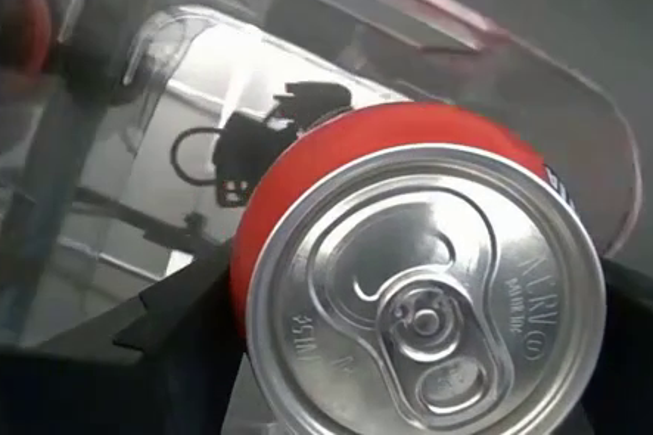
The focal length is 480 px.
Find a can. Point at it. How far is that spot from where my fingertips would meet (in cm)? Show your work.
Where the fingertips would meet: at (402, 253), depth ≈ 10.9 cm
Can: at (419, 280), depth ≈ 7.7 cm
Forward = object depth - fingertip depth = 7.7 - 10.9 = -3.2 cm
Right of the fingertips ≈ 0.0 cm
Down from the fingertips ≈ -0.1 cm
Total distance = sqrt(forward^2 + right^2 + down^2) = sqrt((-3.2)^2 + 0.0^2 + (-0.1)^2) = 3.2 cm
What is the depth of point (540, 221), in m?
0.079
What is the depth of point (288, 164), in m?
0.088
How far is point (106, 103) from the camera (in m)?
0.201
